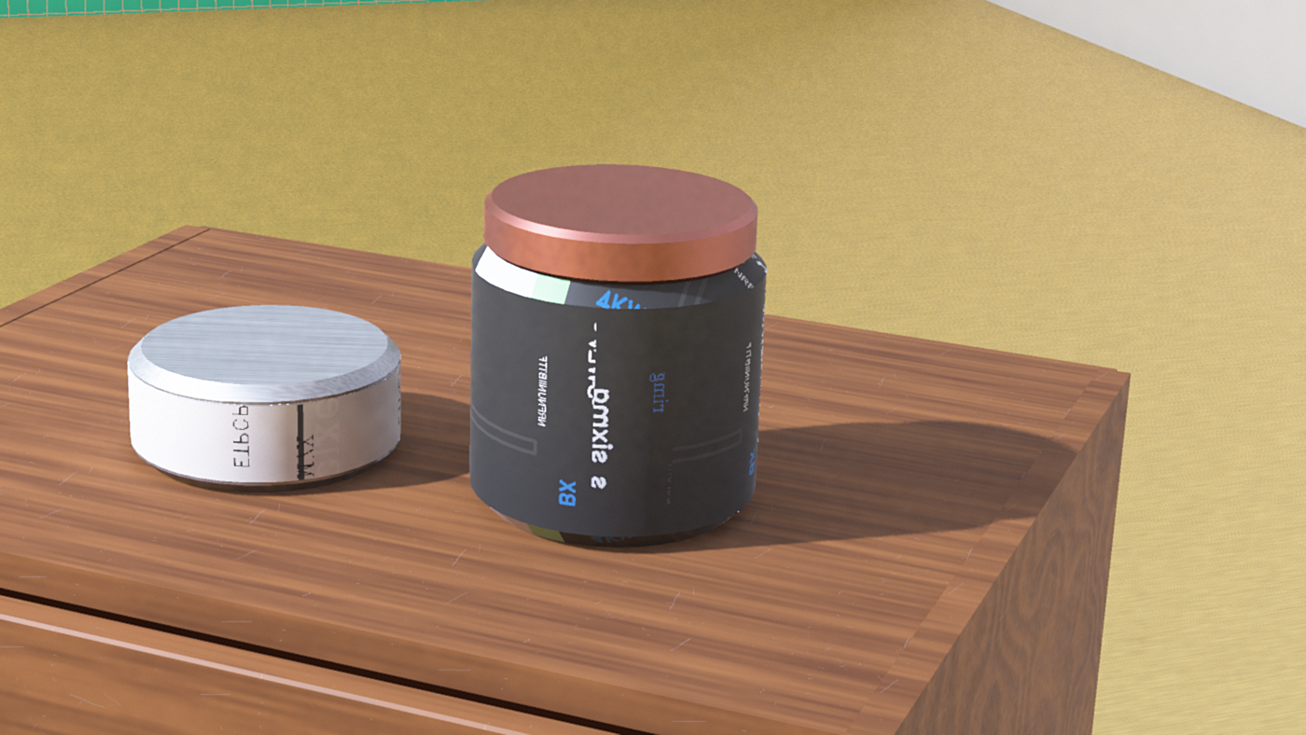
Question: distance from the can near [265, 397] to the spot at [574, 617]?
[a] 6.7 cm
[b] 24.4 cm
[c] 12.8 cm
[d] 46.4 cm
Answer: c

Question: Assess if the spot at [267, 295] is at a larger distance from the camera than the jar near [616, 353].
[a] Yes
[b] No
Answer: a

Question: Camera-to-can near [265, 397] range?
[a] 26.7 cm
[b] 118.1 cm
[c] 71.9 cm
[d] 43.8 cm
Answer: c

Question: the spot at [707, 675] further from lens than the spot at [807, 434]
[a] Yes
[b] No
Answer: b

